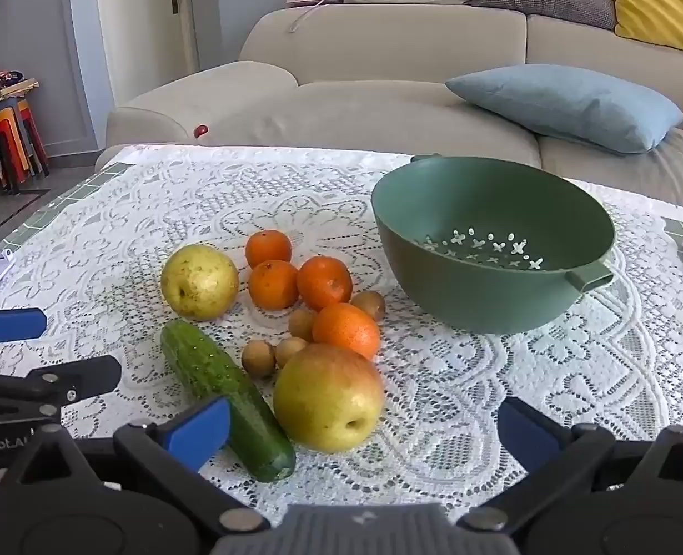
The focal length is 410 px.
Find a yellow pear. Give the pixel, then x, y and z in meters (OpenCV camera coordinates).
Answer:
[199,280], at (-0.108, 0.001, 0.304)

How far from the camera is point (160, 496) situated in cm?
6.5

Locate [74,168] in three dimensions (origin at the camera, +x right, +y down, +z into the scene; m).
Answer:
(-1.750, -0.731, 2.248)

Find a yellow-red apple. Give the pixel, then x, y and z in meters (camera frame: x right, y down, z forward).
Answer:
(329, 396), at (-0.007, 0.060, 0.205)

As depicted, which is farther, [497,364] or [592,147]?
[592,147]

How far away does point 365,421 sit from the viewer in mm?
211

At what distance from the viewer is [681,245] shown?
392 mm

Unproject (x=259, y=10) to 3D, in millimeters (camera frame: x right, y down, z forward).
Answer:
(-349, -1102, 1436)

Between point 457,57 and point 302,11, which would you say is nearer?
point 457,57

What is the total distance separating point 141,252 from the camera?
0.444m

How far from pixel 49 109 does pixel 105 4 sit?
75.8cm

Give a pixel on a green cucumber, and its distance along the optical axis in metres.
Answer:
(244,408), 0.223 metres

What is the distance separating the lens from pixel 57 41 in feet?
5.685

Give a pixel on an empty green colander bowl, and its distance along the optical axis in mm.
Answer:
[492,243], 399 mm

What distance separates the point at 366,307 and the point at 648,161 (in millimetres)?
670

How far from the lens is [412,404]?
0.847ft

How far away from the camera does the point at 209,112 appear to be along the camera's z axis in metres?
0.960

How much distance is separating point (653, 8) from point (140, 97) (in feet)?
5.094

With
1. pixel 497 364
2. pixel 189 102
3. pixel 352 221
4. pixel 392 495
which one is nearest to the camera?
pixel 392 495

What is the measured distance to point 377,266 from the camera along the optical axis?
0.386 m

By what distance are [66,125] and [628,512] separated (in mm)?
2906
